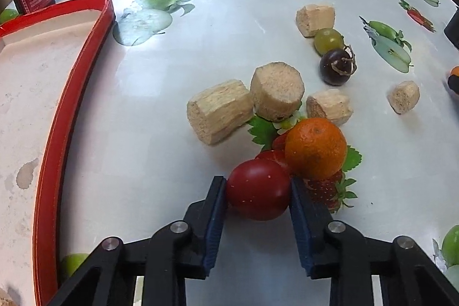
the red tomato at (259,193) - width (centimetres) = 3.1
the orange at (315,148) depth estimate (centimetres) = 11.9
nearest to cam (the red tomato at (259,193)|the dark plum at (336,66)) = red tomato
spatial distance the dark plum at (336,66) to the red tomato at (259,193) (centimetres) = 10.8
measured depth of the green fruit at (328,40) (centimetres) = 17.9
